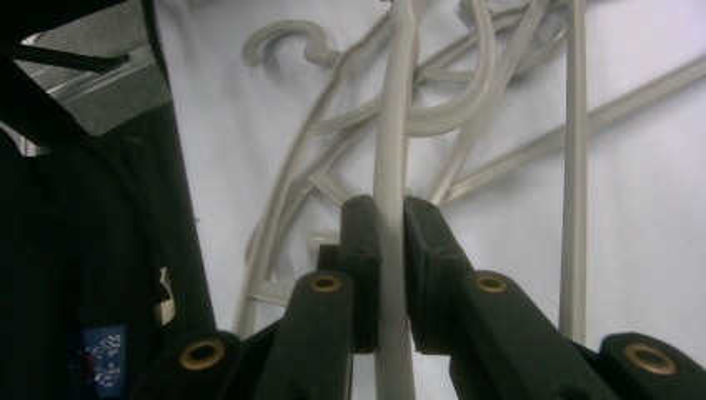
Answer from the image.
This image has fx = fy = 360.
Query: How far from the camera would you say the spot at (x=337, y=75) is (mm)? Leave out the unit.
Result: 264
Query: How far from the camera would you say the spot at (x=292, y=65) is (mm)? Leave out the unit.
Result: 280
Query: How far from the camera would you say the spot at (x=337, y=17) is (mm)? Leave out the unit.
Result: 289
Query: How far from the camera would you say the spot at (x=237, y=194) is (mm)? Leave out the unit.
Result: 247
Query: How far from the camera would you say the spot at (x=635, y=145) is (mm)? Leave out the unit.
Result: 204
